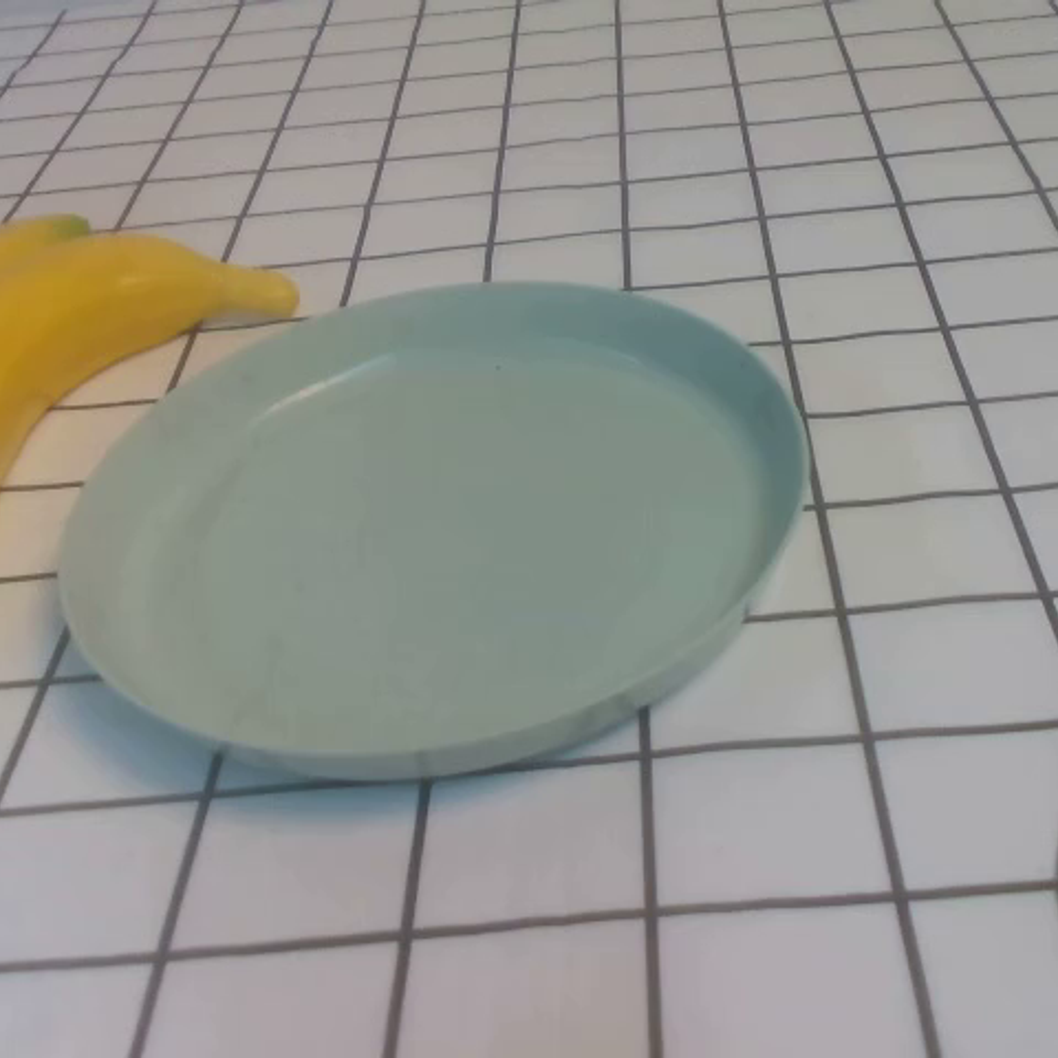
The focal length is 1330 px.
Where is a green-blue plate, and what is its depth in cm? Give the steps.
Pixel: (428, 516)
Opposite edges: (63, 607), (807, 458)
Apparent span = sqrt((807 - 63)**2 + (607 - 458)**2) = 759 px
Real span ~ 18.7 cm
Depth = focal length * real span / apparent span = 1330 * 18.7 / 759 = 32.8 cm
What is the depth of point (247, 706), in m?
0.32
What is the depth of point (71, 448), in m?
0.41
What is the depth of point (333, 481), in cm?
37.7
